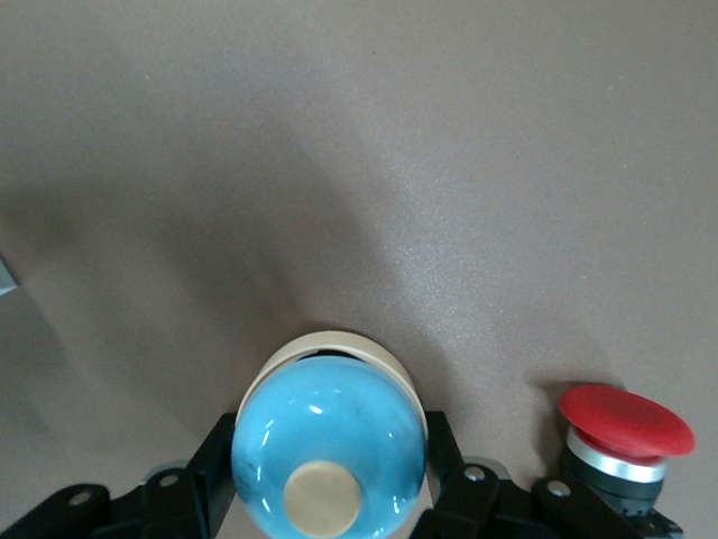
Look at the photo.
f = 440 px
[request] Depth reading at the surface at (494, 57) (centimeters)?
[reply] 14 centimetres
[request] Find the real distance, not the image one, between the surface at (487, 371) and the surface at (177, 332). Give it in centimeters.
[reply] 11 centimetres
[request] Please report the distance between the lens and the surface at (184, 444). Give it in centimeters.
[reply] 15 centimetres
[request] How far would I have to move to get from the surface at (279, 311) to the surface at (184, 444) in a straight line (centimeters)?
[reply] 6 centimetres
